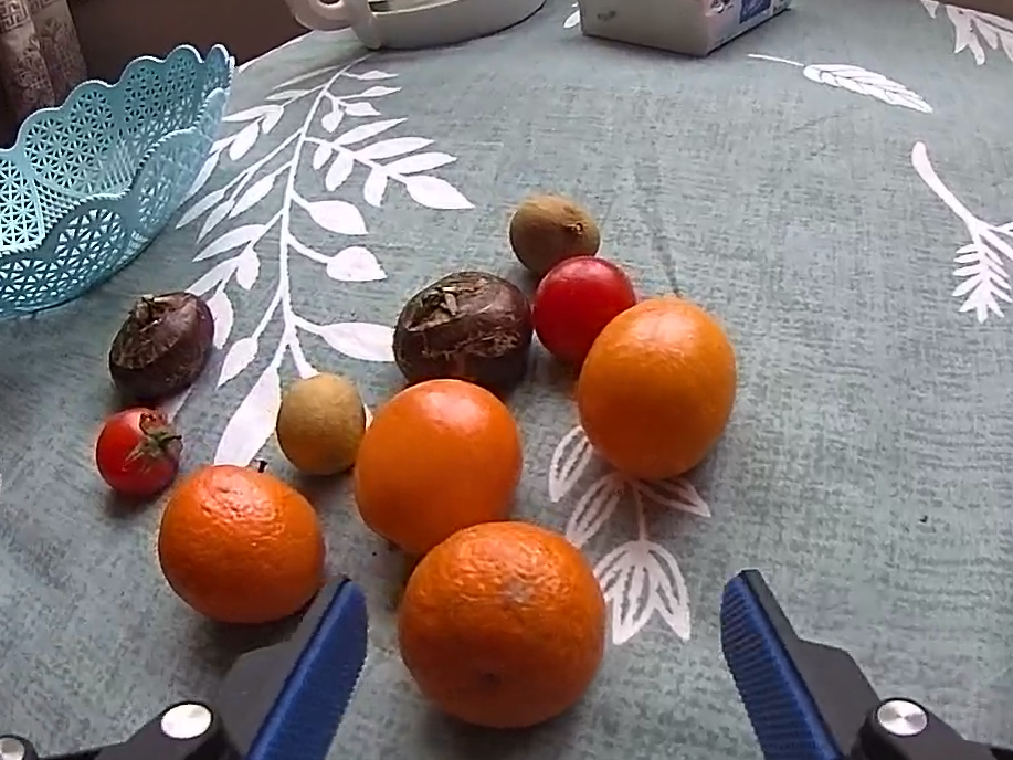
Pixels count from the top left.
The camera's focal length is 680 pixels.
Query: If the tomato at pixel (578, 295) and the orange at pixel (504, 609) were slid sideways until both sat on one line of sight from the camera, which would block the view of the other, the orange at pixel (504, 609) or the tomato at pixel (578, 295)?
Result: The orange
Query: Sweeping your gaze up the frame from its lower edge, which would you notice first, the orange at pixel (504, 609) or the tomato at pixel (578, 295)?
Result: The orange
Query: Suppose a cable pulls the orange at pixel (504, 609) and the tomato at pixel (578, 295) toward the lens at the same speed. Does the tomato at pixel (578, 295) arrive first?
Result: No
